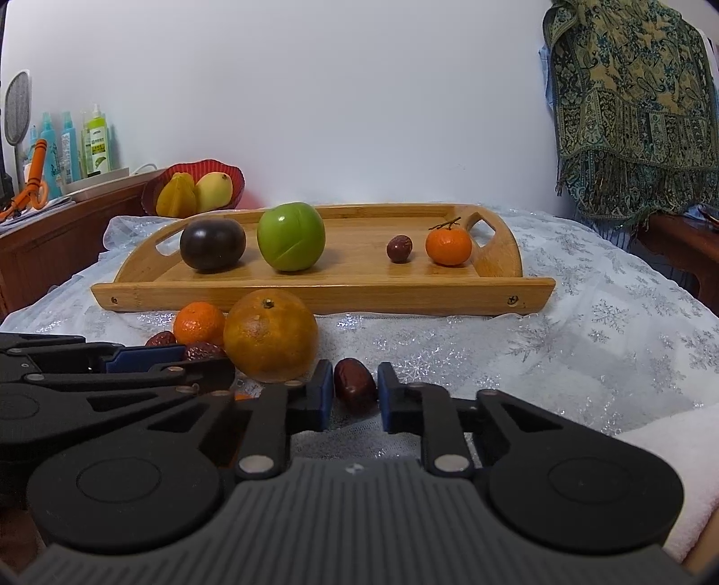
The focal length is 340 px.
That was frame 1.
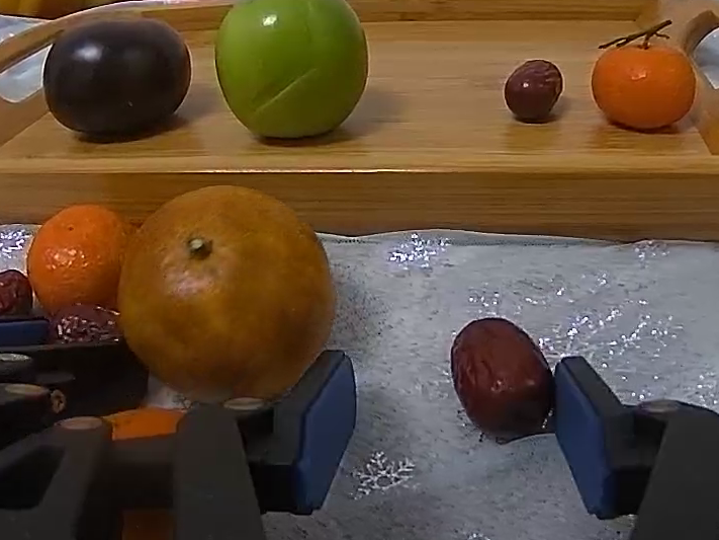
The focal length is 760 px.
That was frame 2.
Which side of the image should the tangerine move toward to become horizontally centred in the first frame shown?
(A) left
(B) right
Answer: (B)
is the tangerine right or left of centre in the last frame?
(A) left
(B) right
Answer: (B)
